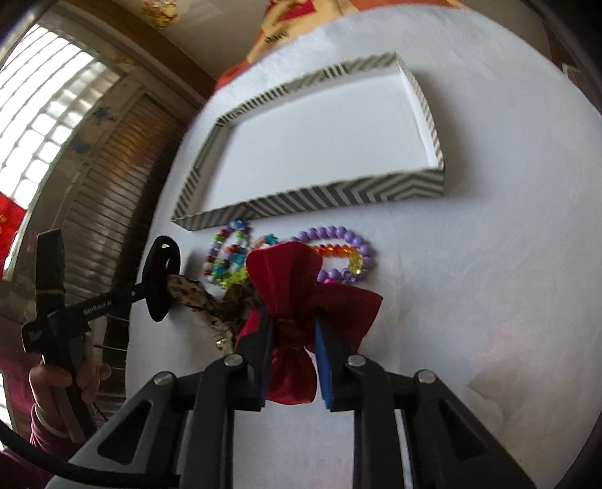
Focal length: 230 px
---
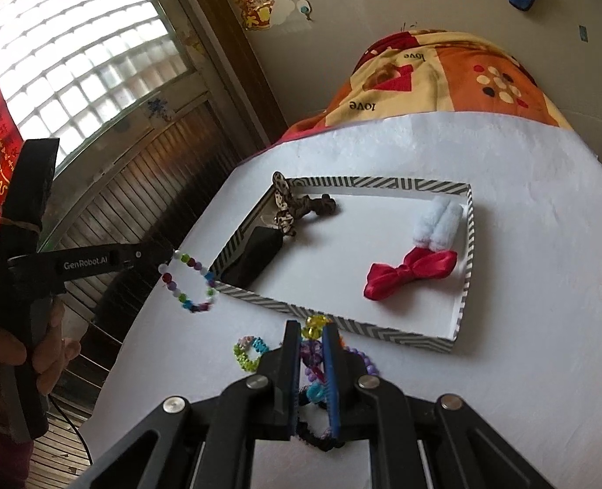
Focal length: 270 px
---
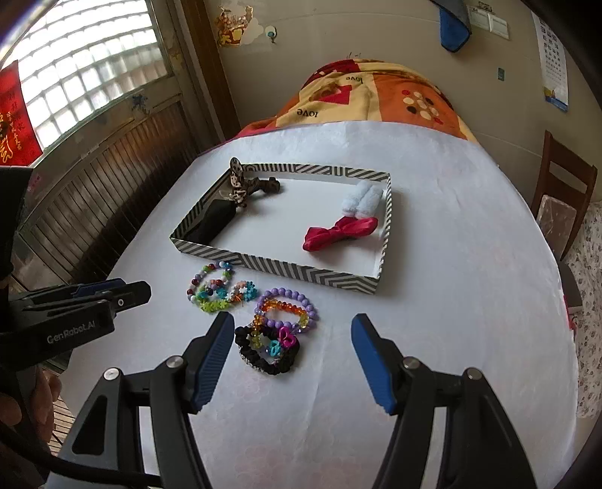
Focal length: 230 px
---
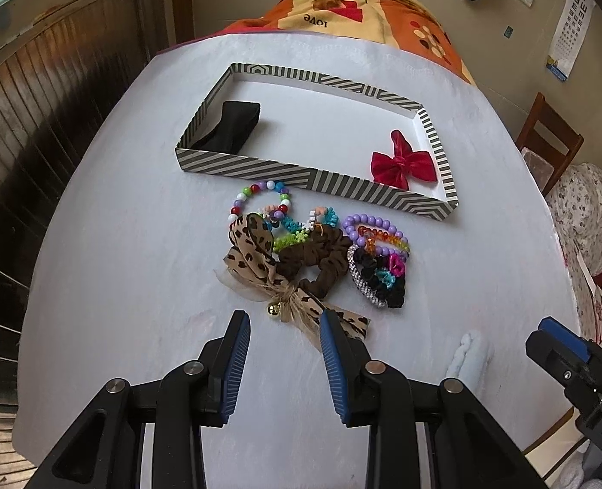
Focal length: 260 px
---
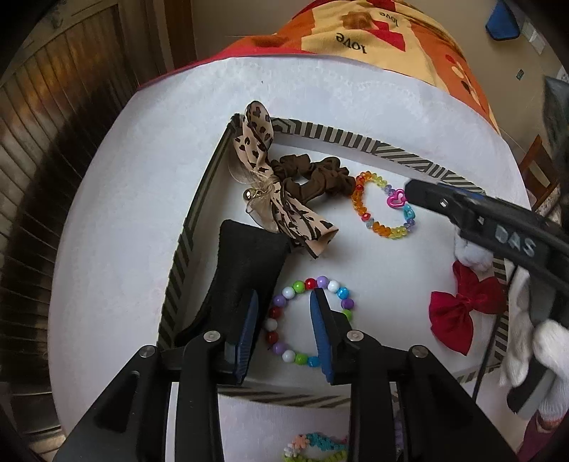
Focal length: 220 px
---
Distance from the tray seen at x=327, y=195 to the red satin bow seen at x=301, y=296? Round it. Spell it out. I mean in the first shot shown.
Four inches
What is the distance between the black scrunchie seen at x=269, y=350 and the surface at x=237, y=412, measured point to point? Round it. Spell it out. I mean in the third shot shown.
Three inches
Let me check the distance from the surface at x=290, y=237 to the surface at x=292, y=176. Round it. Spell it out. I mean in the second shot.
Six inches
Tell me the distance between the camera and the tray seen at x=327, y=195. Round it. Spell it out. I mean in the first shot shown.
Seven inches
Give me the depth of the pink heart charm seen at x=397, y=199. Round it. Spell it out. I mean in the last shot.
Eight inches
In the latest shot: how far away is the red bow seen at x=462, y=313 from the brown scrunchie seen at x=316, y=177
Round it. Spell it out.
Seven inches
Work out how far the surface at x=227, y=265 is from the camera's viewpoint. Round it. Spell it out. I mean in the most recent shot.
Five inches
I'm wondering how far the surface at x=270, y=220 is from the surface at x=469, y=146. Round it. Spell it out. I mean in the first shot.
Eight inches
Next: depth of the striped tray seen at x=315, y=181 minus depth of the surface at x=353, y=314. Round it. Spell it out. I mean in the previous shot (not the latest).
Two inches
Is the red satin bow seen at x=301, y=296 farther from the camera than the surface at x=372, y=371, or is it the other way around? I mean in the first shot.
The red satin bow seen at x=301, y=296
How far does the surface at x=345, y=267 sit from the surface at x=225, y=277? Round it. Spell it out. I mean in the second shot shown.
Seven inches
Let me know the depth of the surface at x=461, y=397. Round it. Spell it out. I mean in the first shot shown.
Four inches
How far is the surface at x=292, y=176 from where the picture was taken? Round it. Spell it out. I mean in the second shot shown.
Twenty inches
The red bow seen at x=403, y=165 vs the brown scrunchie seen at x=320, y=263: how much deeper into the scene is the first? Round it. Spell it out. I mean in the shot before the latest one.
Three inches
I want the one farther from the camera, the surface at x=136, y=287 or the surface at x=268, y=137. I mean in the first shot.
The surface at x=268, y=137
